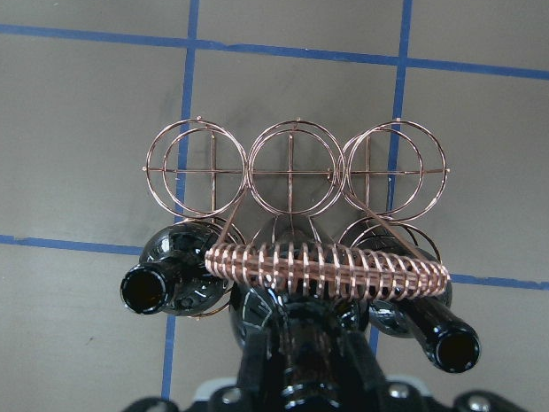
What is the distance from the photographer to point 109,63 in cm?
46.1

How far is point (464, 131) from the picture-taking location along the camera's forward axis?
0.460 metres

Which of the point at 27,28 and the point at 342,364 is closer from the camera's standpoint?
the point at 342,364

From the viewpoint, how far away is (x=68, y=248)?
0.478 metres

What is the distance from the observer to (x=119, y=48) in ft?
1.507

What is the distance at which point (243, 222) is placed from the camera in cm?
47.2

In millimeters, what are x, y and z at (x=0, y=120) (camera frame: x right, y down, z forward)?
(-314, -97, 468)

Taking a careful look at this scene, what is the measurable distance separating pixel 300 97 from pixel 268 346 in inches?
14.26

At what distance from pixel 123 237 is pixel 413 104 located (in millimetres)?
364

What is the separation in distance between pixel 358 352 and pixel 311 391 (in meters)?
0.024

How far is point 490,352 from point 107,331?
0.452 m

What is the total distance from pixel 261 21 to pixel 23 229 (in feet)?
1.192

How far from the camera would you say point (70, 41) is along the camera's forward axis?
46.0 centimetres

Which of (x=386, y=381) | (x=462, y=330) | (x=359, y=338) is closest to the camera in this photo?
(x=386, y=381)

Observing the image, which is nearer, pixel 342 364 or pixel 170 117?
pixel 342 364

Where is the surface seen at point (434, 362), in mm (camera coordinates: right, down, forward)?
(88, 87, 226)

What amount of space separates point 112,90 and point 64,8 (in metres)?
0.105

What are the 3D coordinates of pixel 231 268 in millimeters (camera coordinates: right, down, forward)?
(-17, 24, 158)

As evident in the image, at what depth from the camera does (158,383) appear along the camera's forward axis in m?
0.489

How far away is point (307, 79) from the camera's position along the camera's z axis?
45.9cm

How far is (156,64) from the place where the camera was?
46.0 centimetres

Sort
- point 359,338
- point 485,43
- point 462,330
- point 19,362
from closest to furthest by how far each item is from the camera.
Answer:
point 359,338 → point 462,330 → point 485,43 → point 19,362

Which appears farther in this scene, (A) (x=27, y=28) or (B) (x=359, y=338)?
(A) (x=27, y=28)
